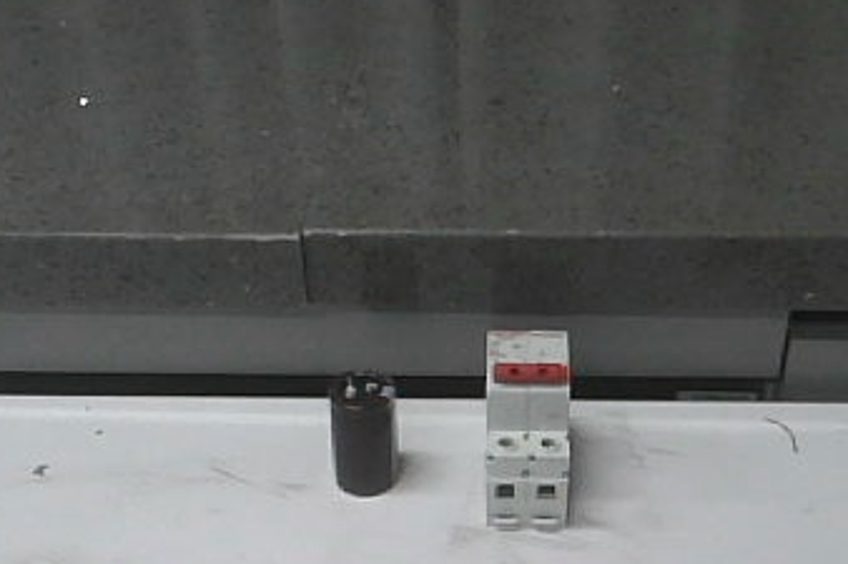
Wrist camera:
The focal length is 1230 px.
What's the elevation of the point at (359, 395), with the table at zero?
Around 5.1 centimeters
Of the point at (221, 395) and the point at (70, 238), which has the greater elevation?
The point at (70, 238)
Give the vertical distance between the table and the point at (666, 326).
Around 4.1 centimeters
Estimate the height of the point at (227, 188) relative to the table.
Around 9.8 centimeters
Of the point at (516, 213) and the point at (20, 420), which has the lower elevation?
The point at (20, 420)
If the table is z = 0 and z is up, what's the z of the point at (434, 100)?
Around 9.8 centimeters
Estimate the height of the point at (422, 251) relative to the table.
Around 8.7 centimeters
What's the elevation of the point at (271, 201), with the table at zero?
Around 9.7 centimeters
